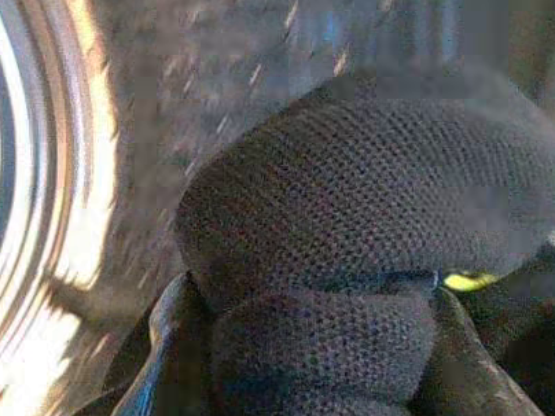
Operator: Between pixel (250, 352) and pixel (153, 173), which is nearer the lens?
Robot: pixel (250, 352)
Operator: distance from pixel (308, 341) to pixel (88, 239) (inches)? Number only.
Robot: 18.0
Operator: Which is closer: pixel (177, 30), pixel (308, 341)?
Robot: pixel (308, 341)
